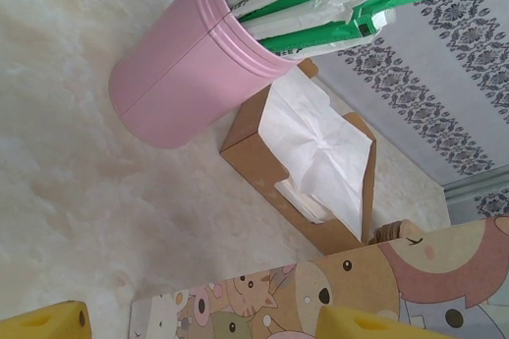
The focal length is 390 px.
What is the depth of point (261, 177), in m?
0.436
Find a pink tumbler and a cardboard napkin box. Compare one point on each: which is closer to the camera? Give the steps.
Pink tumbler: pixel (197, 65), depth ≈ 29.1 cm
Cardboard napkin box: pixel (245, 150), depth ≈ 41.8 cm
Comparison: 29.1 < 41.8
Answer: pink tumbler
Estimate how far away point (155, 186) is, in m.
0.367
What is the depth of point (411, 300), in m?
0.144
